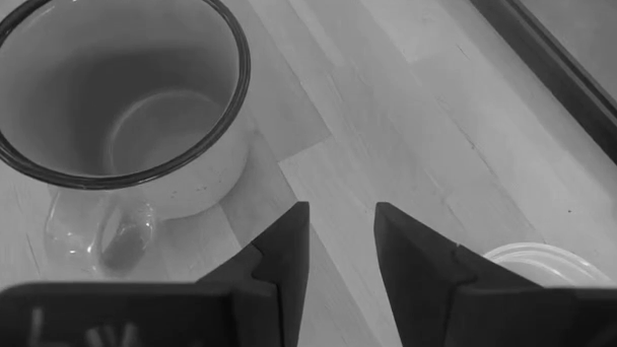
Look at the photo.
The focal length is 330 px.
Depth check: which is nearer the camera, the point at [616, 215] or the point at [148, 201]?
The point at [148, 201]
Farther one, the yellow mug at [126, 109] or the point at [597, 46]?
The point at [597, 46]
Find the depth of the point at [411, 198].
9.2 in
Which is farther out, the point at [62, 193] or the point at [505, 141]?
The point at [505, 141]
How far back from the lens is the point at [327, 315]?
7.9 in
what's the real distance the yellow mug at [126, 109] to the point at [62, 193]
4.1 in
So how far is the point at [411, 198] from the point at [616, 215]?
6.2 in
